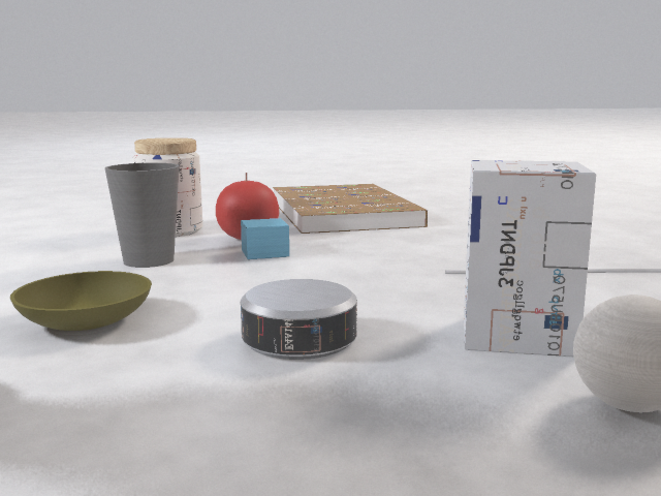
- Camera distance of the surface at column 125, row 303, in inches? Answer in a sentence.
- I'd estimate 19.7 in.
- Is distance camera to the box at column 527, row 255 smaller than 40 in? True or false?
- True
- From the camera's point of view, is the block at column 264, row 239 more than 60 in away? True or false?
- False
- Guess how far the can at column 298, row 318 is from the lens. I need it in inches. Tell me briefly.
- Close to 17.6 in.
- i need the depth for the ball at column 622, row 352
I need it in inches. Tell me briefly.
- About 14.0 in from the camera.
